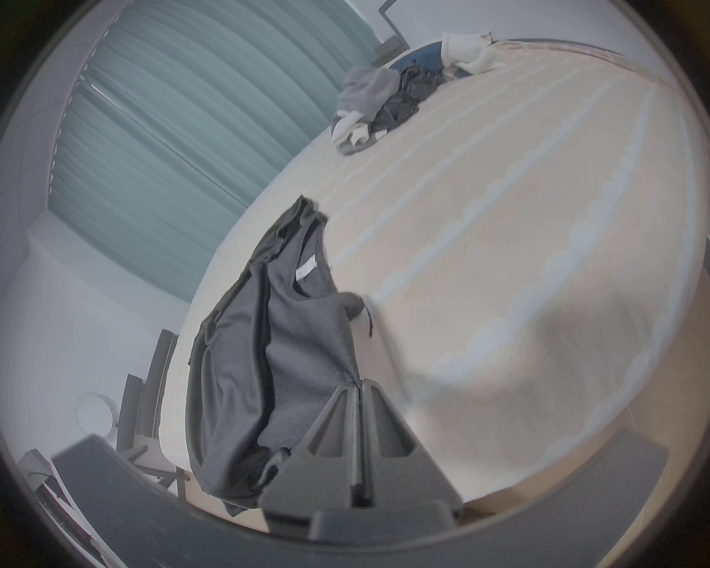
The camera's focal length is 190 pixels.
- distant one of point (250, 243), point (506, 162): Point (250, 243).
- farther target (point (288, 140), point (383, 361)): Point (288, 140).
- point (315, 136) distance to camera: 1241mm.
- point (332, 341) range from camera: 125mm.
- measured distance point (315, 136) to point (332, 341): 1650mm.
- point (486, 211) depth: 121mm.
